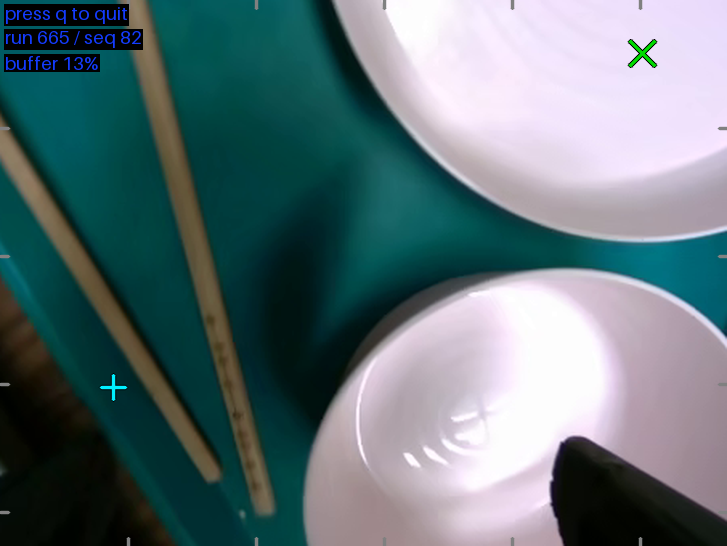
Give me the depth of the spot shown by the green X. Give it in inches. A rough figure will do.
6 inches
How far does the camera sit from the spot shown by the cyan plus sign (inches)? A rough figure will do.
6 inches
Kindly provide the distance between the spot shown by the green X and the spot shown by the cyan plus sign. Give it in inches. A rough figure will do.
7 inches
